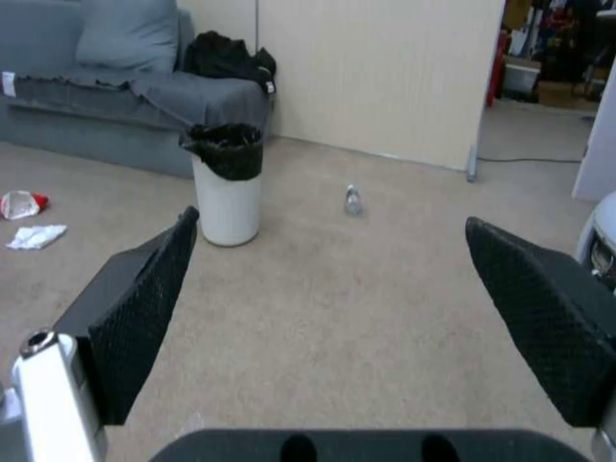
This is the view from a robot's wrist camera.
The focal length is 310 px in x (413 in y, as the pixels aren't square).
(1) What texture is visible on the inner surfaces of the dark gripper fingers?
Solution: They have a fine, mesh-like texture.
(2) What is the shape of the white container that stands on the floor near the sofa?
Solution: It is roughly cylindrical.
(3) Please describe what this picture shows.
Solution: The picture shows a carpeted room viewed between two dark gripper fingers, with a lined white bin near a grey-blue sofa, a few small items on the floor and a pale partition behind them.
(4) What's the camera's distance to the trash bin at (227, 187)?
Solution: approx. 3.1 ft
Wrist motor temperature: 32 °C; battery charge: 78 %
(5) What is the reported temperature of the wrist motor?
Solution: 32 °C
